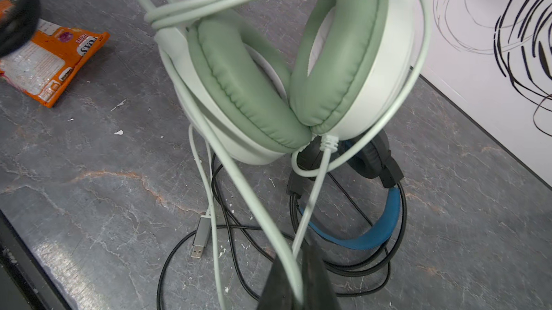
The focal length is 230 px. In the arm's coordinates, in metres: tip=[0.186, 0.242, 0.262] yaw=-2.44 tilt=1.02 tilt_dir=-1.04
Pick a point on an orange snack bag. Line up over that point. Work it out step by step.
Orange snack bag: at (42, 66)
Where the gripper would land: (245, 267)
Offset right in the image ≈ -0.303 m
Offset up in the image ≈ 0.227 m
Image right, in the arm's axes = (cos(yaw), sin(yaw)) = (cos(-2.44), sin(-2.44)) = (-0.764, -0.645)
Image up, in the arm's axes = (-sin(yaw), cos(yaw)) = (0.645, -0.764)
Move = offset right × image right + offset up × image up = -0.303 × (-0.764, -0.645) + 0.227 × (0.645, -0.764) = (0.378, 0.022) m
Goal = tip + move = (0.186, 0.242) + (0.378, 0.022) = (0.564, 0.264) m
Length of the move = √(0.378² + 0.022²) = 0.379 m
Lined up already (within 0.02 m)? 0.379 ≥ 0.02, so no
